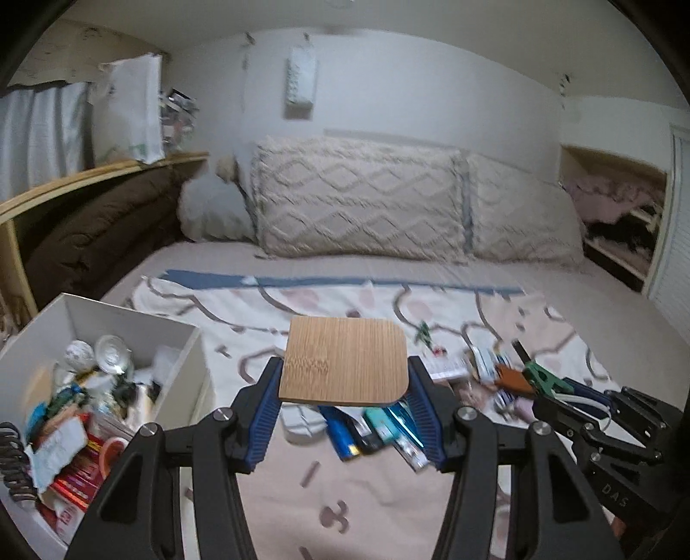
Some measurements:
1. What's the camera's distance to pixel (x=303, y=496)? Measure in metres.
0.207 m
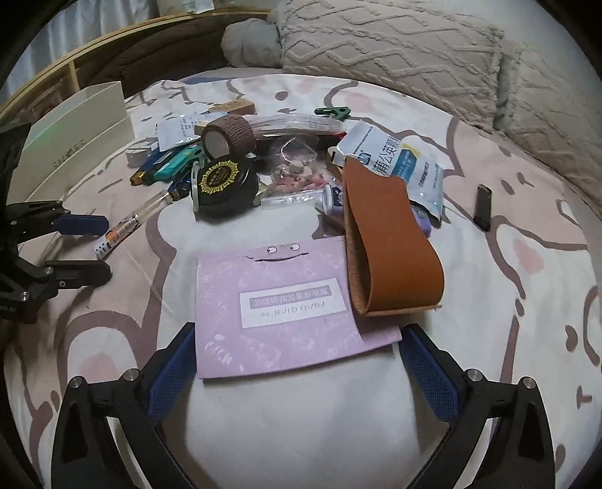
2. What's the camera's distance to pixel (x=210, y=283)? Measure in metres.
0.113 m
